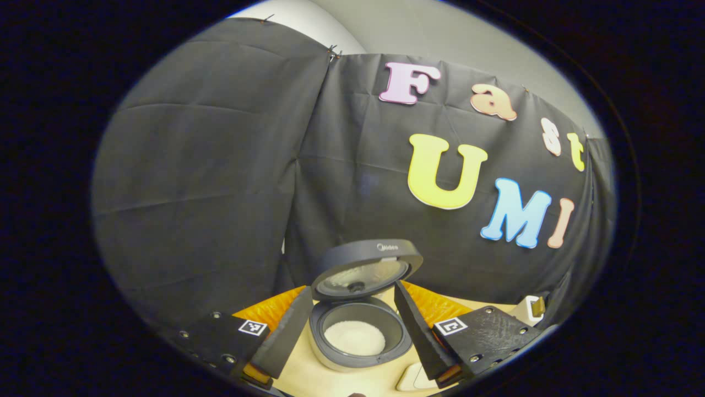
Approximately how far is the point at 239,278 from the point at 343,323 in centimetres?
63.6

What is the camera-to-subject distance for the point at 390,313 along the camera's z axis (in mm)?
370

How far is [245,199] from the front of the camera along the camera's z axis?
2.238ft

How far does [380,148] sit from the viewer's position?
29.76 inches

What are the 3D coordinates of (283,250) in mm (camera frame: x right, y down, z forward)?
(-423, 330, 970)

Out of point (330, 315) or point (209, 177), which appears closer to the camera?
point (330, 315)

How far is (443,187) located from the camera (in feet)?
2.19

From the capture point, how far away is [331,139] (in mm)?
827

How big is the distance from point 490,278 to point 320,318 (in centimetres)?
81.2

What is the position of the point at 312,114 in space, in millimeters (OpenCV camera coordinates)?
(-232, -563, 856)

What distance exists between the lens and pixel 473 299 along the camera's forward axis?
624 mm

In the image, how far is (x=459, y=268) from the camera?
0.67m

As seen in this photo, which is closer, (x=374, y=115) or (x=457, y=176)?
(x=457, y=176)

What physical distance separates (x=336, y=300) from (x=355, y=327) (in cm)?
13.2

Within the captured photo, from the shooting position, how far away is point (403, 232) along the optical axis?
0.76 metres

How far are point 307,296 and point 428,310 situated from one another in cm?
9.6

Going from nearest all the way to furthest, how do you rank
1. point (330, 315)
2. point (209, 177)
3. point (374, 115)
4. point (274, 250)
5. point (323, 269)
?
point (323, 269) → point (330, 315) → point (209, 177) → point (374, 115) → point (274, 250)

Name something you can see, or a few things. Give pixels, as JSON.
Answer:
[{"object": "rice cooker", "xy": [358, 342]}]
